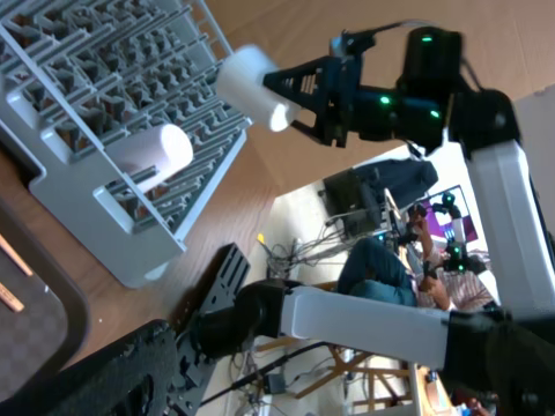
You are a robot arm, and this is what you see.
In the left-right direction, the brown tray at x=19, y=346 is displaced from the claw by 27.7 cm left.
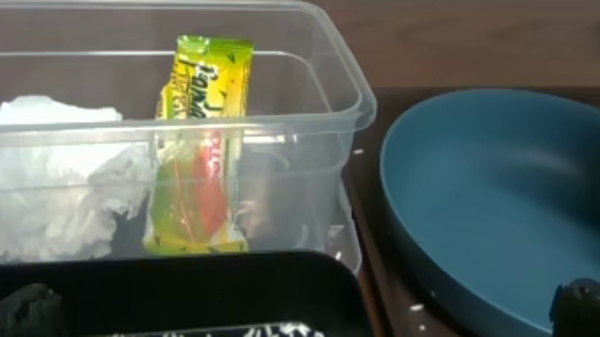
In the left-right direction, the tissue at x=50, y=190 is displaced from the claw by 10.5 cm left.
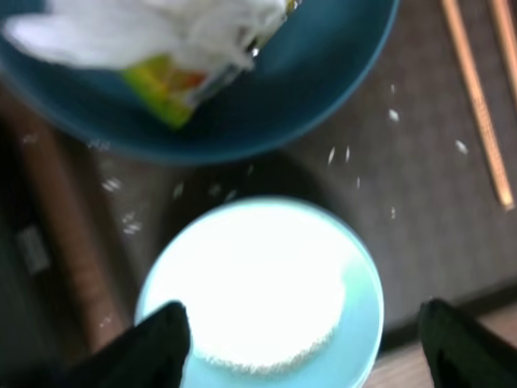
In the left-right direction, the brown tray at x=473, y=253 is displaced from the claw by 11.5 cm right.
